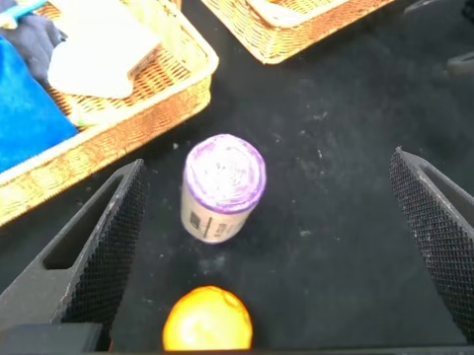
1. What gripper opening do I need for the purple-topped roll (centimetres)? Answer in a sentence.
The true width of the purple-topped roll is 6.0 centimetres.
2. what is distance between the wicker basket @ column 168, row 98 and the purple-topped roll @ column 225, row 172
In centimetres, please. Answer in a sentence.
The wicker basket @ column 168, row 98 and the purple-topped roll @ column 225, row 172 are 12.7 centimetres apart.
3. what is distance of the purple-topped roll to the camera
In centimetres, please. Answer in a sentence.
The z-distance from the camera to the purple-topped roll is 23.7 centimetres.
